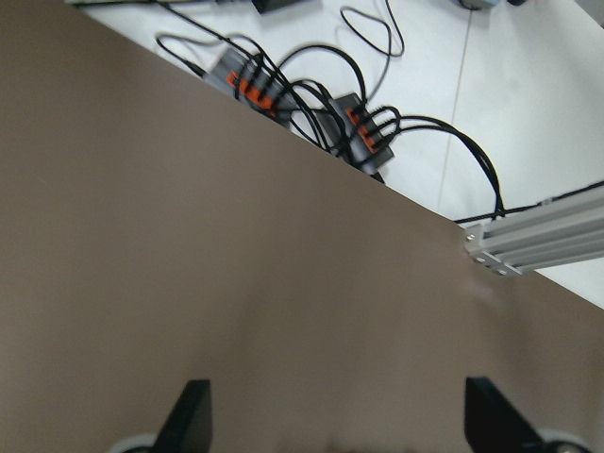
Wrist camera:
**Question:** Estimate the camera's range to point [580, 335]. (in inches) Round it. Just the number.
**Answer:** 22

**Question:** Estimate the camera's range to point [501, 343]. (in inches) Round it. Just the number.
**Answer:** 19

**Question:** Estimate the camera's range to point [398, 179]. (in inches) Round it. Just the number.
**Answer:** 21

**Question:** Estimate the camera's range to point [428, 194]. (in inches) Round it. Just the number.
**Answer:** 22

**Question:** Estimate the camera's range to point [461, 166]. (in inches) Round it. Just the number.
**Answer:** 24

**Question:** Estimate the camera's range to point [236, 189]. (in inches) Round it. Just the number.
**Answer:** 14

